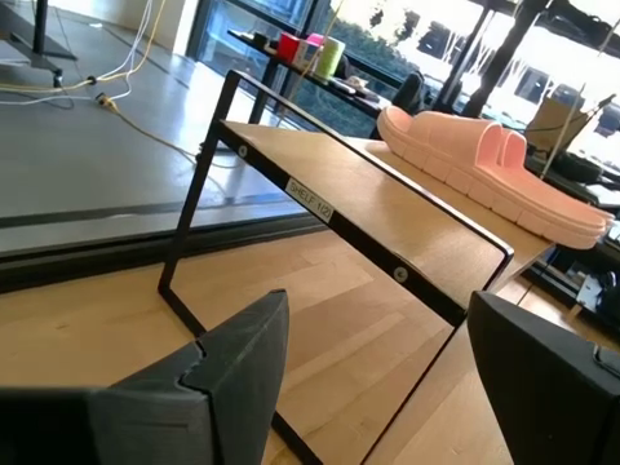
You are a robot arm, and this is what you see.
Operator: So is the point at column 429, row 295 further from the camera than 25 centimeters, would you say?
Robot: no
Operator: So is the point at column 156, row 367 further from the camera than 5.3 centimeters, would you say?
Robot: yes
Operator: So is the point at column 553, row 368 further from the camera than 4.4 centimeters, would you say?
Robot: yes
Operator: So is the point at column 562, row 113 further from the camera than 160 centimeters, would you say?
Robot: no
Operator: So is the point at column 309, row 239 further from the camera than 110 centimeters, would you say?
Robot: no
